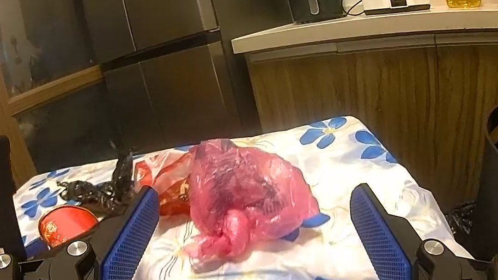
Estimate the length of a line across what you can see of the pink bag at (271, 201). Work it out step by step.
Actual span ≈ 11.0 cm
Opposite edges: (189, 198), (317, 204)
Apparent span = √((317 − 189)² + (204 − 198)²) = 128 px
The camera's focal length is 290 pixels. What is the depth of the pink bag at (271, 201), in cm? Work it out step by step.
Distance = focal length × actual span / apparent span = 290 × 11.0 / 128 = 24.9 cm
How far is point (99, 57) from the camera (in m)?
1.198
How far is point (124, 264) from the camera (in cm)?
8.0
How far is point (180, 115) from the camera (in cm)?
103.7
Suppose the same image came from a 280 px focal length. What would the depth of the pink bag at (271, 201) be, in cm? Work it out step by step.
Distance = focal length × actual span / apparent span = 280 × 11.0 / 128 = 24.1 cm
